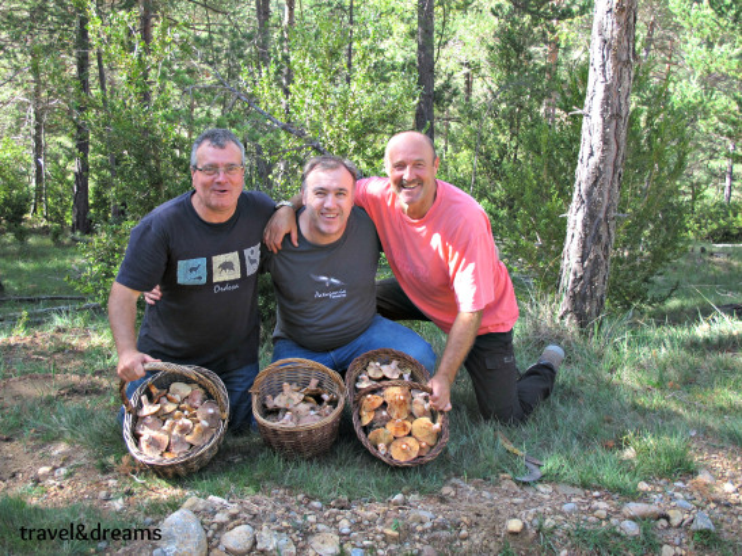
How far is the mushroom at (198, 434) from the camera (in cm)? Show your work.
Endpoints: (207, 424), (190, 444)
True span ≈ 14.7 cm
Span in the image = √((207 - 190)² + (444 - 424)²) = 26 px
Focal length ≈ 600 px
Depth = focal length · true span / span in the image = 600 · 14.7 / 26 = 339.2 cm
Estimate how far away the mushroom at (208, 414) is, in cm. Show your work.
Endpoints: (212, 401), (212, 427)
True span ≈ 15.0 cm
Span in the image = 427 - 401 = 26 px
Depth = focal length · true span / span in the image = 600 · 15.0 / 26 = 346.2 cm
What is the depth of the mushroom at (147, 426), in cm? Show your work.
Endpoints: (136, 426), (162, 422)
True span ≈ 15.1 cm
Span in the image = √((162 - 136)² + (426 - 422)²) = 26 px
Depth = focal length · true span / span in the image = 600 · 15.1 / 26 = 348.5 cm
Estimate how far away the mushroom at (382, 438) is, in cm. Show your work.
Endpoints: (367, 438), (394, 438)
True span ≈ 15.5 cm
Span in the image = 394 - 367 = 27 px
Depth = focal length · true span / span in the image = 600 · 15.5 / 27 = 344.4 cm
